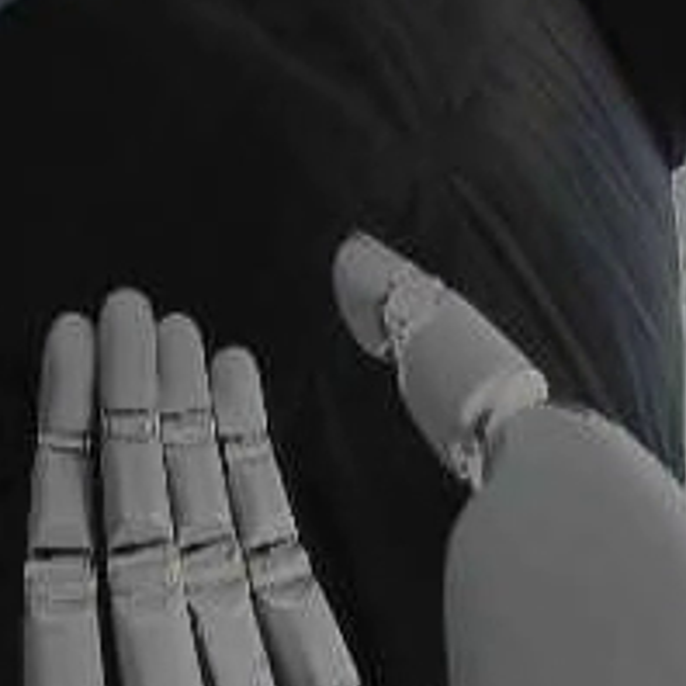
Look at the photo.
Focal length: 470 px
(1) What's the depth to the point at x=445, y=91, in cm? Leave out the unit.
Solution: 121.5
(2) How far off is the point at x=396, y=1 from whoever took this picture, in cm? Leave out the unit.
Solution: 118.9
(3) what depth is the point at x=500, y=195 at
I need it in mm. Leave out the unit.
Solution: 1256
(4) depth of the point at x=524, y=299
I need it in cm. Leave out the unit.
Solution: 120.7
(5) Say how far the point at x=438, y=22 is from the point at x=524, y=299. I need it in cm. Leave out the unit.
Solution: 70.8
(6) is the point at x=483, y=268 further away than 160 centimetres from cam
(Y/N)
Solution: N
